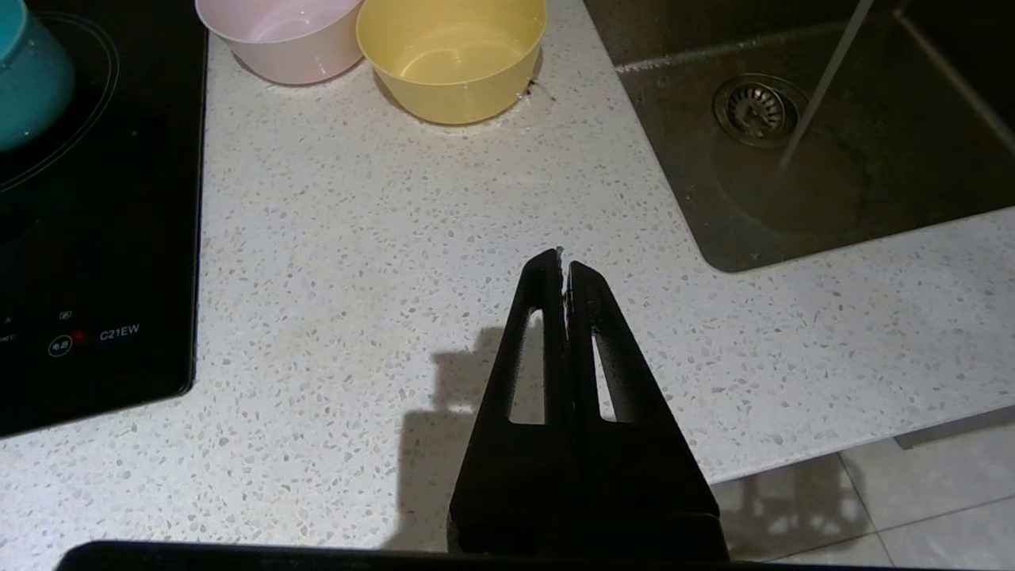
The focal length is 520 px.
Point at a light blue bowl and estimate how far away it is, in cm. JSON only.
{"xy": [36, 68], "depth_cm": 34.2}
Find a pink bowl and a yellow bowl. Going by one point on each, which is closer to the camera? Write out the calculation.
Pink bowl: at (312, 38), depth: about 33.6 cm
Yellow bowl: at (449, 48), depth: about 37.7 cm
Compare the depths: 33.6 < 37.7
Closer to the camera: pink bowl
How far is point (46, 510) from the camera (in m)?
0.26
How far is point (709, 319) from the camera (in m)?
0.28
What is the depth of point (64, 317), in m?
0.30
